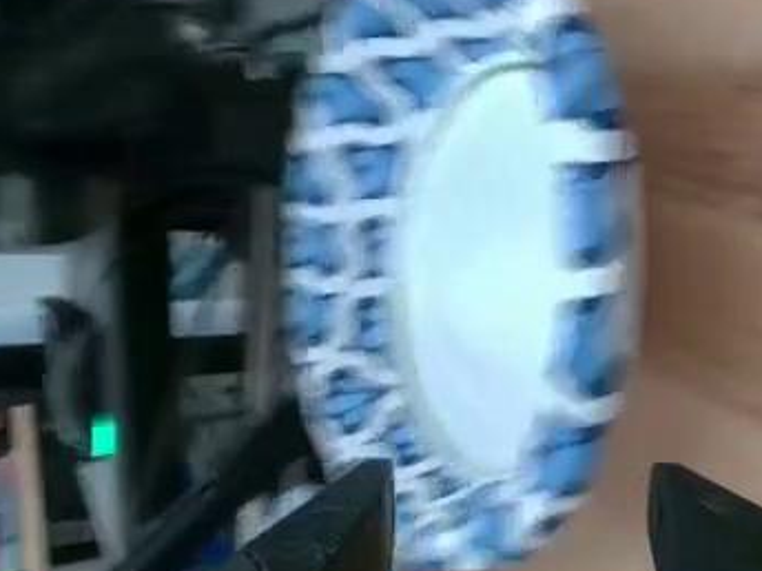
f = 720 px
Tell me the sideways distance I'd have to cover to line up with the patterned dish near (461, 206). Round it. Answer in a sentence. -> To line the gripper up with the patterned dish, it needs to move 1 centimeter left.
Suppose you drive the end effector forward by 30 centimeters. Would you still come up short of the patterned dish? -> no
